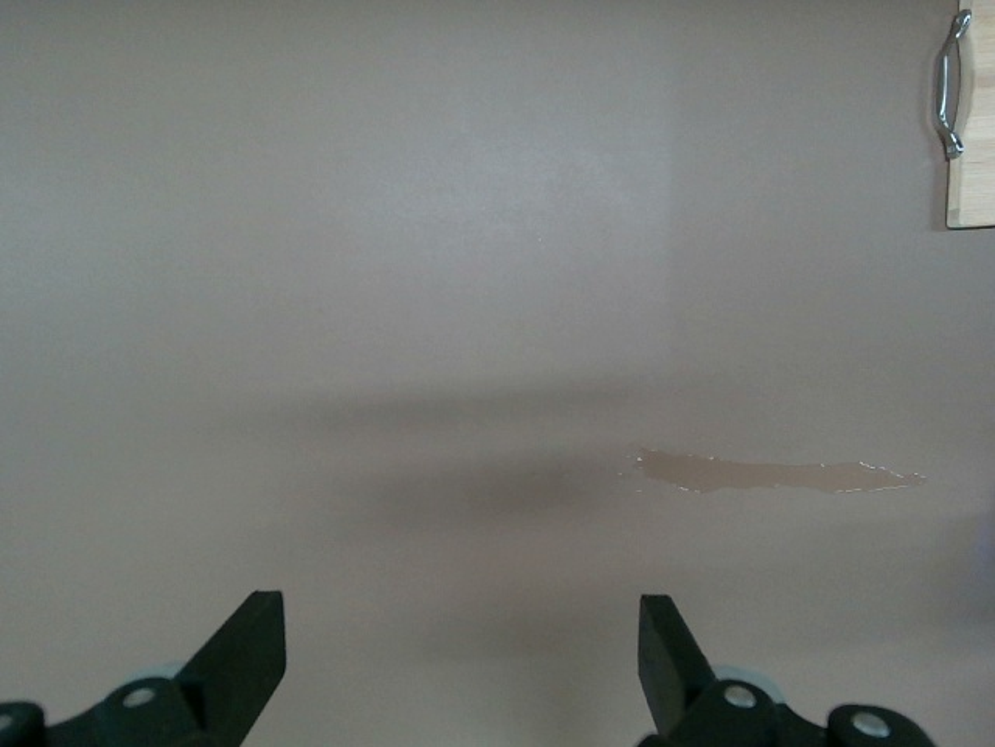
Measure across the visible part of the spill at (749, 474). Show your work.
Actual size: about 27.8 cm
Edges: (637, 468), (918, 485)
Size in the image = sqrt((918 - 637)^2 + (485 - 468)^2) = 282 px
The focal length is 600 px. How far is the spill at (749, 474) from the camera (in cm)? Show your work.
Depth = focal length * actual size / size in the image = 600 * 27.8 / 282 = 59.1 cm
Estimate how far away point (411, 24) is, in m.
0.506
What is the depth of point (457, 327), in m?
0.552
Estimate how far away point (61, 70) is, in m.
0.509
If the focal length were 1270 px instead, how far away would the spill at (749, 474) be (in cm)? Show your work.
Depth = focal length * actual size / size in the image = 1270 * 27.8 / 282 = 125.2 cm
